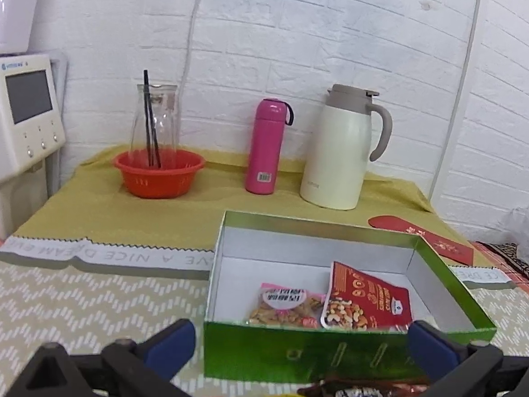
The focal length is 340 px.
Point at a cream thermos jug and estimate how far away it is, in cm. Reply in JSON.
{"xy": [341, 148], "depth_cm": 66.7}
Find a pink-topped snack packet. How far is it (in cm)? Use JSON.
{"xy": [284, 304], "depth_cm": 32.5}
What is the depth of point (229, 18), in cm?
59.0
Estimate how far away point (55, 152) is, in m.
0.610
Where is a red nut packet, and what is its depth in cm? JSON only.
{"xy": [367, 297], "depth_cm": 38.8}
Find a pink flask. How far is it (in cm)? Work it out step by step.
Location: (265, 146)
Endpoints: (253, 193), (278, 99)
Apparent span = sqrt((278 - 253)^2 + (193 - 99)^2) = 97 px
Actual span ≈ 20.4 cm
Depth = focal length * actual span / apparent span = 340 * 20.4 / 97 = 71.5 cm
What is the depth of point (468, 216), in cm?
96.3
